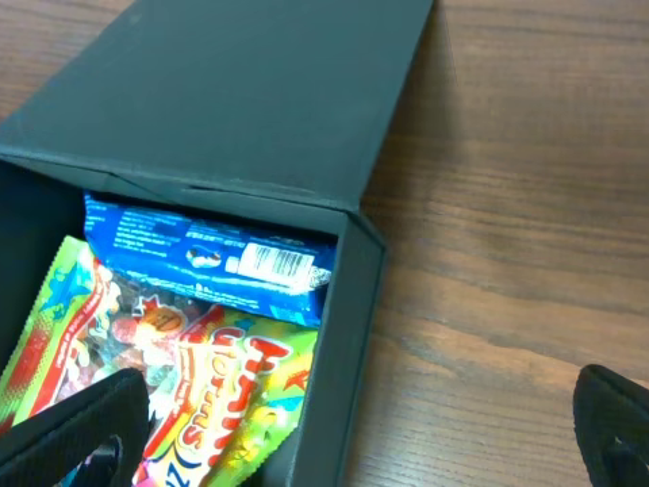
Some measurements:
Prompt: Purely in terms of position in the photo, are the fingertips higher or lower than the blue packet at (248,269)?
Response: Lower.

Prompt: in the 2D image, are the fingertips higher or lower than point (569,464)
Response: Higher.

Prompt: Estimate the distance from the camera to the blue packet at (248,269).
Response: 8.3 inches.

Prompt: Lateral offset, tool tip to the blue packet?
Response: Left: 2.0 inches.

